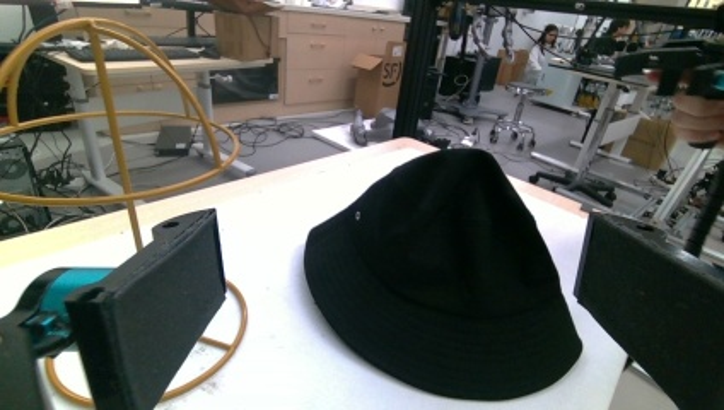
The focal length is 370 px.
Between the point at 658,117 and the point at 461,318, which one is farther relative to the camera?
the point at 658,117

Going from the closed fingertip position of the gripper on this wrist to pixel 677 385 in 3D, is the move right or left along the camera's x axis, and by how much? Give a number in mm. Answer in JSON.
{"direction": "right", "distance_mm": 45}

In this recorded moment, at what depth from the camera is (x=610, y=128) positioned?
2.658 m

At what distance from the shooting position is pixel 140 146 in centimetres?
223.1

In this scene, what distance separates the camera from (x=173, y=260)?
0.067 meters

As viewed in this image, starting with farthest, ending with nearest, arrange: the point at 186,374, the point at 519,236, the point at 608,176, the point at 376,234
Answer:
1. the point at 608,176
2. the point at 376,234
3. the point at 519,236
4. the point at 186,374

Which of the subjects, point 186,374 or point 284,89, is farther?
point 284,89

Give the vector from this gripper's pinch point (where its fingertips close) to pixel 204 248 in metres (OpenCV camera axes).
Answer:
(-0.043, 0.002, -0.035)

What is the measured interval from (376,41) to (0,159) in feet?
9.266

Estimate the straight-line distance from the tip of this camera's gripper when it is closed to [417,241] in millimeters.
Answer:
240

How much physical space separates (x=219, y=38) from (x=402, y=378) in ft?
5.724

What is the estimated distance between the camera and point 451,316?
34.5 cm

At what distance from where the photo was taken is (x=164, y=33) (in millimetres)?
2108

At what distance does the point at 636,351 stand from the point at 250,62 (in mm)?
1808

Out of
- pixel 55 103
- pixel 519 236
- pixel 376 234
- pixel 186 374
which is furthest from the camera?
pixel 55 103

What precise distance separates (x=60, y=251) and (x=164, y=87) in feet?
6.294

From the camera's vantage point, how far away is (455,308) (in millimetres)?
344

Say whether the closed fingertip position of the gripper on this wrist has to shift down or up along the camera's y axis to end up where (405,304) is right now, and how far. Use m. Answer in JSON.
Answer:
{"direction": "down", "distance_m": 0.088}

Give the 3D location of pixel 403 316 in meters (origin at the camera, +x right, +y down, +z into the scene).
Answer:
(0.039, 0.105, 0.350)

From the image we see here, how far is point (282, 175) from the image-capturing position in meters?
0.666

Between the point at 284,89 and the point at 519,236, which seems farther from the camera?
the point at 284,89

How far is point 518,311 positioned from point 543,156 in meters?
2.931

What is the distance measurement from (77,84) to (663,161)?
3890 mm

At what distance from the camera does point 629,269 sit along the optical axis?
0.072 meters

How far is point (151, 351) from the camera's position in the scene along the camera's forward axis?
0.062m

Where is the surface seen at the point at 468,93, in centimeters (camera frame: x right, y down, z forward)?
(107.5, -113.1, 373.6)

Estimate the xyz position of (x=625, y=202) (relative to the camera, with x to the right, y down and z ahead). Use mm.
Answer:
(1736, -18, 2423)
